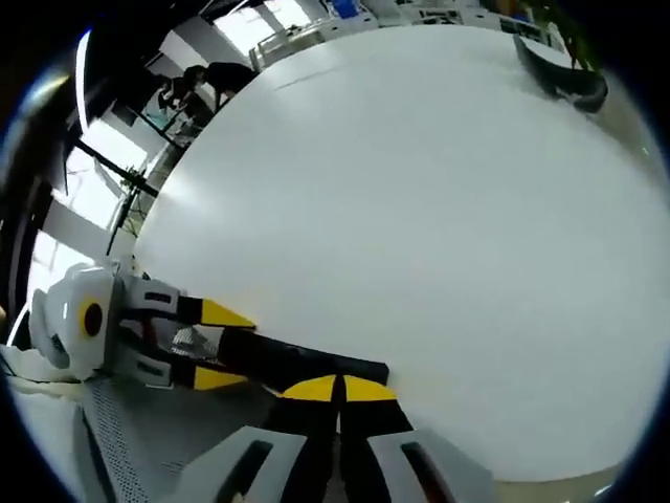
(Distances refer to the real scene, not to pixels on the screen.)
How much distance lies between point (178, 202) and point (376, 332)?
53.3cm

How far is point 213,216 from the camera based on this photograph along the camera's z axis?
0.968ft

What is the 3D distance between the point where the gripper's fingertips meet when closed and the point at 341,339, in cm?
2.5

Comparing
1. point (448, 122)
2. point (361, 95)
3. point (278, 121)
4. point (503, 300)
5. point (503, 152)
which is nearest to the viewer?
point (503, 300)

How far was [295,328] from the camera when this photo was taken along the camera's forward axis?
0.169m

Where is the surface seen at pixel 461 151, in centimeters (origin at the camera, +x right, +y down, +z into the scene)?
(11.5, -10.9, 16.1)

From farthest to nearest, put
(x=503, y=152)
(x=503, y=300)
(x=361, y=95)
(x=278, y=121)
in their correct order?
(x=278, y=121) > (x=361, y=95) > (x=503, y=152) > (x=503, y=300)

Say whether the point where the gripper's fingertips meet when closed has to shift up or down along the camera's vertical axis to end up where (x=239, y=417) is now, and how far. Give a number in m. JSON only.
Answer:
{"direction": "down", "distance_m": 0.076}

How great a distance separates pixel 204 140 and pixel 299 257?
68.8 cm

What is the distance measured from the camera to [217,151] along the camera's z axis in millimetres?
422

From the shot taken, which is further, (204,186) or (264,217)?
(204,186)

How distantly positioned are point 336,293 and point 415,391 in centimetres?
9.0

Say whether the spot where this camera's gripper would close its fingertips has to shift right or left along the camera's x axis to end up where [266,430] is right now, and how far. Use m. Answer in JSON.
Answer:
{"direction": "left", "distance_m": 0.034}

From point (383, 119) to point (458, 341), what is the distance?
244mm

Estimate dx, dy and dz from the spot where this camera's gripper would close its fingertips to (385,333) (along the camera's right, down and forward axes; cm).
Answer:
(2.1, -1.2, 1.2)

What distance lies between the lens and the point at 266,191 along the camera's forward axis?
0.829 feet

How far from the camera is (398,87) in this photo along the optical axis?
0.770 feet

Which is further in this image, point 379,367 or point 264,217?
point 264,217

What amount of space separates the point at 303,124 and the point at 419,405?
36.8cm

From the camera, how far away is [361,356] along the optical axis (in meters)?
0.141

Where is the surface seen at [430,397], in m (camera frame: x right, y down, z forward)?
(0.059, 0.081, 0.112)

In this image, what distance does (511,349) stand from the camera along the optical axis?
0.100 m

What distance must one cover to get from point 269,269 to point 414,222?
0.135 meters

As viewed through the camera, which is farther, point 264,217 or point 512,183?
point 264,217

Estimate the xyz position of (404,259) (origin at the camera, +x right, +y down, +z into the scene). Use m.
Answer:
(0.048, -0.006, 0.152)

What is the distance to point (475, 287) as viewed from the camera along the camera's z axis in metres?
0.124

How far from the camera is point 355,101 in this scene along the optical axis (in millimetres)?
258
